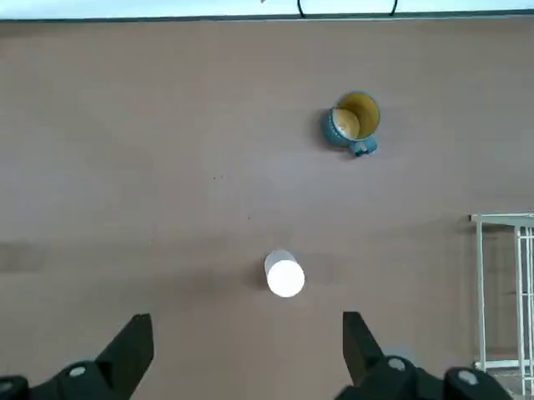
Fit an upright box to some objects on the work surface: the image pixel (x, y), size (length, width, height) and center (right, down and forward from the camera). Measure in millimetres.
white cylinder: [284, 277]; [57, 56, 128]; [26, 119, 551] mm
blue mug: [353, 123]; [96, 94, 91]; [148, -137, 571] mm

